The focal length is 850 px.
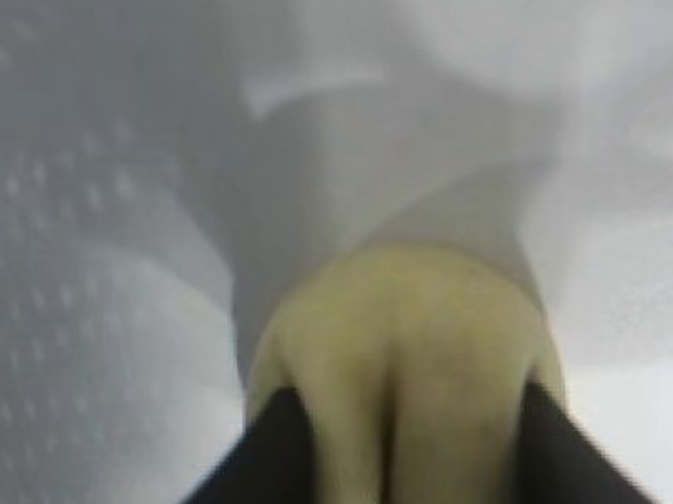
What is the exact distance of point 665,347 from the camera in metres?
0.141

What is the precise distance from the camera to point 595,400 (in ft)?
0.487

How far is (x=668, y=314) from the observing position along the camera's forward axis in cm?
13.9

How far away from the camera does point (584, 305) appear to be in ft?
0.466

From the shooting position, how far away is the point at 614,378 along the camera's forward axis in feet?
0.479

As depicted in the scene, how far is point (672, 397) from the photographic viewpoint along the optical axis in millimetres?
145

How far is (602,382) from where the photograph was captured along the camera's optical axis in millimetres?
147

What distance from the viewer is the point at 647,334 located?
141mm

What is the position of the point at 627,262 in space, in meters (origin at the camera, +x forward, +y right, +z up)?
(0.138, 0.048, -0.002)

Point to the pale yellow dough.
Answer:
(405, 400)
